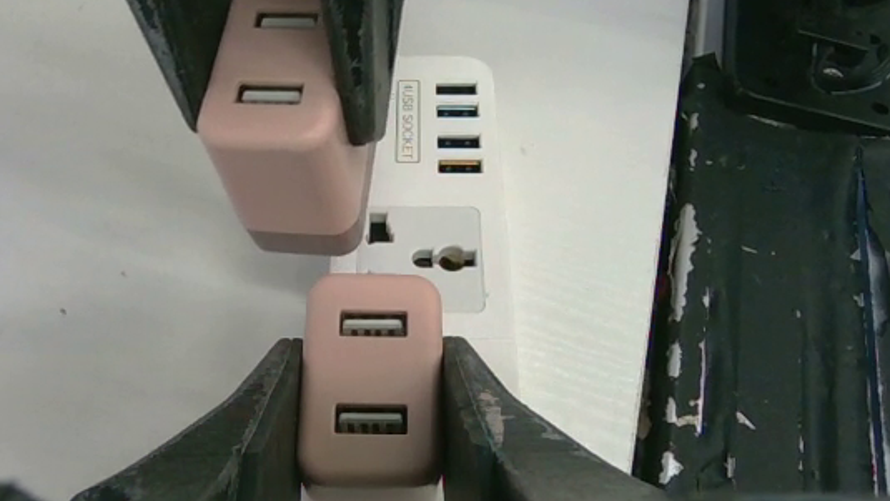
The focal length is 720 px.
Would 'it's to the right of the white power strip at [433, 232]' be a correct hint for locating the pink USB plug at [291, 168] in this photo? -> no
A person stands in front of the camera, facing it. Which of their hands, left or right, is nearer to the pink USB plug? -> right
